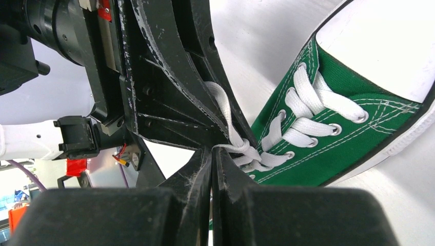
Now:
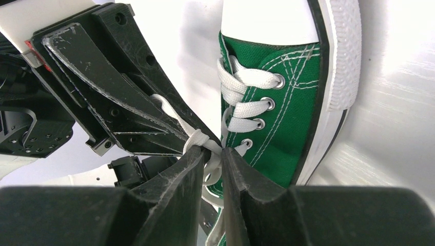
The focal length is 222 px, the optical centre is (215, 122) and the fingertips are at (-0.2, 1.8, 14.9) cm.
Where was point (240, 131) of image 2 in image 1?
[293, 144]
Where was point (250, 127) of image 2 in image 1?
[305, 144]
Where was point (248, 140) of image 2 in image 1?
[291, 152]
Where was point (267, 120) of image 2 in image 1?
[321, 141]
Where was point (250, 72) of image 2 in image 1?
[340, 98]
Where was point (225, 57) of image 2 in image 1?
[314, 70]
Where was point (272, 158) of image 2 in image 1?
[302, 171]
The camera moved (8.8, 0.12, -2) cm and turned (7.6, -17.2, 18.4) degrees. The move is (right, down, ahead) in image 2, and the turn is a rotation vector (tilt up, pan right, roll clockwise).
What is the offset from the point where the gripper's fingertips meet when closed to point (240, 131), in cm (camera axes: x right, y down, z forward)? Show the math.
Same point in image 1: (293, 144)
Lens distortion: small
Corrected for the turn = (293, 144) rotated by (-7.6, 17.2, -18.4) degrees = (390, 137)
Disparity in x = 390 - 240 = 150 px
Pixels from centre = 390 - 215 = 175 px
Depth = (focal length * move right - pixels from centre * move ahead) / disparity = (222 * 8.8 - 175 * (-2)) / 150 = (1953.6 - (-350)) / 150 = 2303.6 / 150 = 15.4 cm
Right of the camera = (x - centre x) * depth / focal length = (240 - 215) * 15.4 / 222 = 1.7 cm
Down from the camera = (y - centre y) * depth / focal length = (131 - 122) * 15.4 / 222 = 0.6 cm
From the fingertips = (right, down, depth) - fingertips = (1.7, 0.6, 15.4) - (-0.2, 1.8, 14.9) = (1.9, -1.2, 0.5) cm
If I closed now, would that point be between the fingertips? maybe
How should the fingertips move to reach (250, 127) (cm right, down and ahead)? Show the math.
Same point in image 1: (305, 144)
Lens distortion: small
Corrected for the turn = (305, 144) rotated by (-7.6, 17.2, -18.4) degrees = (406, 133)
Disparity in x = 406 - 250 = 156 px
Pixels from centre = 406 - 215 = 191 px
Depth = (focal length * move right - pixels from centre * move ahead) / disparity = (222 * 8.8 - 191 * (-2)) / 156 = (1953.6 - (-382)) / 156 = 2335.6 / 156 = 15.0 cm
Right of the camera = (x - centre x) * depth / focal length = (250 - 215) * 15.0 / 222 = 2.4 cm
Down from the camera = (y - centre y) * depth / focal length = (127 - 122) * 15.0 / 222 = 0.3 cm
From the fingertips = (right, down, depth) - fingertips = (2.4, 0.3, 15.0) - (-0.2, 1.8, 14.9) = (2.6, -1.5, 0.1) cm
If I closed now, would that point be between the fingertips? maybe
